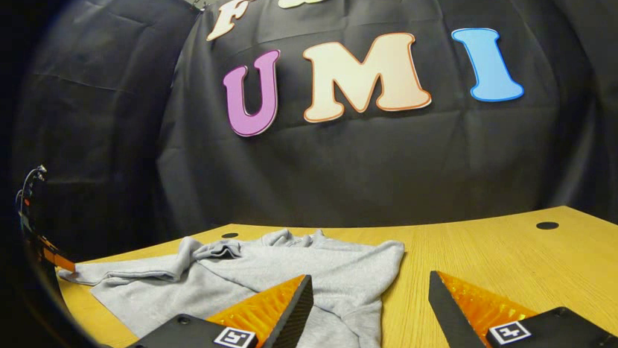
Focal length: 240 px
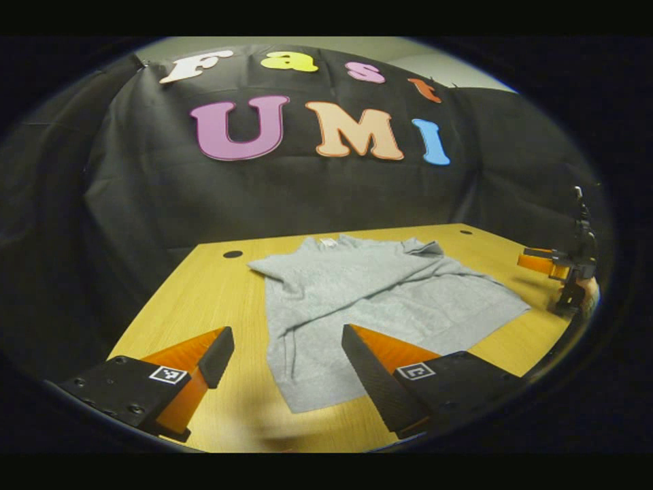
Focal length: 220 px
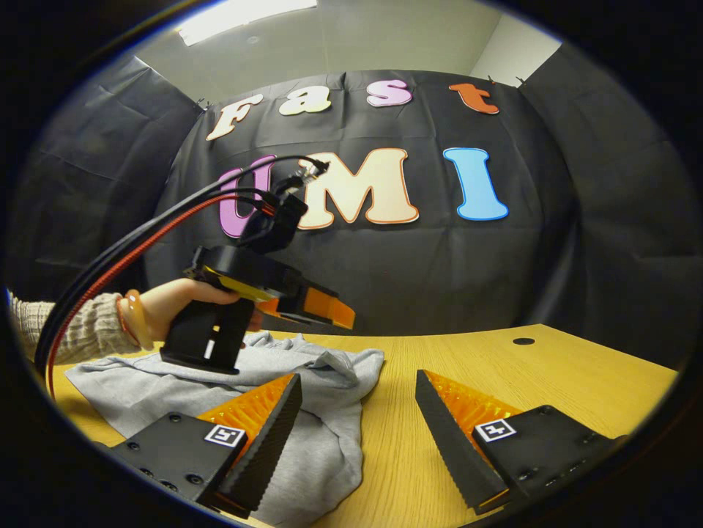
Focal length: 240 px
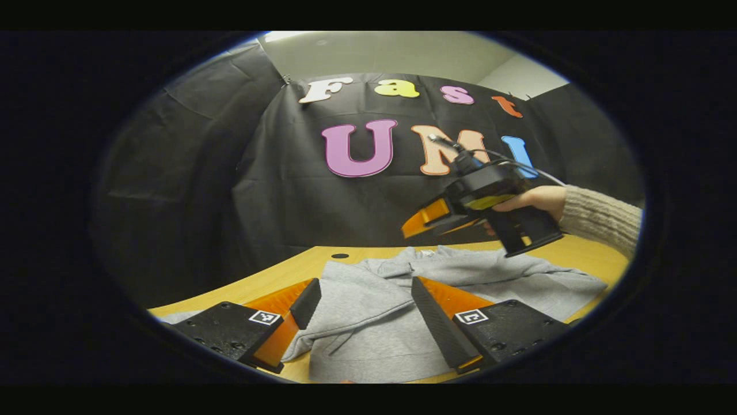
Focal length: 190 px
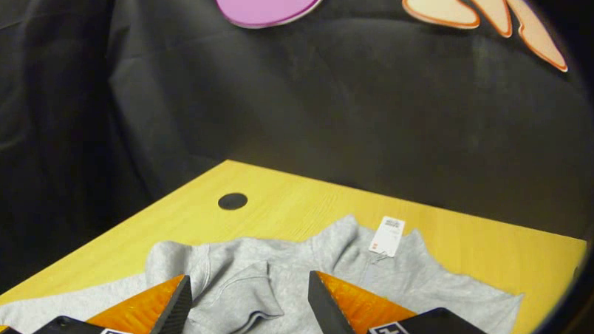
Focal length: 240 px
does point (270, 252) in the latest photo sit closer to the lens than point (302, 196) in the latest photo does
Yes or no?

yes

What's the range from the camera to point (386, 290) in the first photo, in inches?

Point (386, 290) in the first photo sits about 12.3 in away.

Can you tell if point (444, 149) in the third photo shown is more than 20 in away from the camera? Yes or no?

yes

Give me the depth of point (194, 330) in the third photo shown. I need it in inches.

I'd say 6.8 in.

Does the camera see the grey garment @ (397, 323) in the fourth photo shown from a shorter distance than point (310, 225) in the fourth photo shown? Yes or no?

yes

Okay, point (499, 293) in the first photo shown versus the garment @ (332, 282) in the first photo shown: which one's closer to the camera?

Point (499, 293) in the first photo shown is nearer the lens.

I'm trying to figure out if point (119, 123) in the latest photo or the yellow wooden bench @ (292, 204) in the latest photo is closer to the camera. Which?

It's the yellow wooden bench @ (292, 204) in the latest photo.

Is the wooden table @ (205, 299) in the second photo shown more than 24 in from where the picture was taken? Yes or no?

no

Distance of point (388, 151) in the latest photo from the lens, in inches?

Estimated at 16.4 in.

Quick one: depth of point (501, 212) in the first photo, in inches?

19.5 in.

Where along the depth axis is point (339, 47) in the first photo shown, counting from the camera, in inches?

Point (339, 47) in the first photo shown sits about 27.0 in away.

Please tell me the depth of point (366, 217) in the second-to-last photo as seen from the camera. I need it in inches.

I'd say 26.2 in.

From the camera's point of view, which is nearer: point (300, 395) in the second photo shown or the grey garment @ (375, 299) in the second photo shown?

The closer one is point (300, 395) in the second photo shown.

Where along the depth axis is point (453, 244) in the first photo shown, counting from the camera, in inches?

Roughly 16.5 in.

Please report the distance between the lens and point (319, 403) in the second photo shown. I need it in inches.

That's 6.2 in.

